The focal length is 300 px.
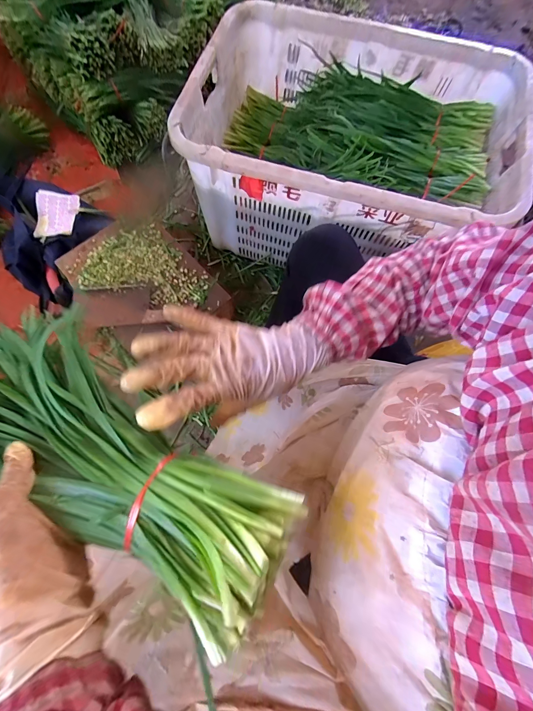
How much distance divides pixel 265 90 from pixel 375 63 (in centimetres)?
26.4

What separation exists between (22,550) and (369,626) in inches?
8.84

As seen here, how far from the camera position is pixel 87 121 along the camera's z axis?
83.4 centimetres

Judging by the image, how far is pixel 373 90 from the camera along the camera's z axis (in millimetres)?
706

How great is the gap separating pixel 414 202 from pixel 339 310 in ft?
1.227

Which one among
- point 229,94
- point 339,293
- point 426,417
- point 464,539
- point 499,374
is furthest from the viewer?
point 229,94

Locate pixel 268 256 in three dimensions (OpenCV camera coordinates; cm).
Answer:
(0.2, -27.2, 83.5)

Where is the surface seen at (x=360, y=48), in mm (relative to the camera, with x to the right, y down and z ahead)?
(203, -672, 674)

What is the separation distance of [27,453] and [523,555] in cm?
31.9

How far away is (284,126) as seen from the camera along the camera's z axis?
756mm

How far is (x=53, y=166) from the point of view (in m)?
0.966

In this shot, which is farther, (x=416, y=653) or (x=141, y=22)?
(x=141, y=22)

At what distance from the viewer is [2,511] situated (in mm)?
195

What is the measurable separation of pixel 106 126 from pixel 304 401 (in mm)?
954

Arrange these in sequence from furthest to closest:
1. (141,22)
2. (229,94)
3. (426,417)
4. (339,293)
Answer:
1. (141,22)
2. (229,94)
3. (339,293)
4. (426,417)

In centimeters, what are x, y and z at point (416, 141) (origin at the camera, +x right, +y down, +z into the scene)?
(32.7, -47.1, 68.5)

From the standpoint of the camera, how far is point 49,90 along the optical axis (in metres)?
0.862

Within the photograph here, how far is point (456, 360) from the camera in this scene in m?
0.281

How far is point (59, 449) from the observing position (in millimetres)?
232

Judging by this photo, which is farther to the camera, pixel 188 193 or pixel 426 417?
pixel 188 193

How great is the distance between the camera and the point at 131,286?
70.8cm

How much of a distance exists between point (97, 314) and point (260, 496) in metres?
0.641

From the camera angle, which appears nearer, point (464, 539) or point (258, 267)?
point (464, 539)
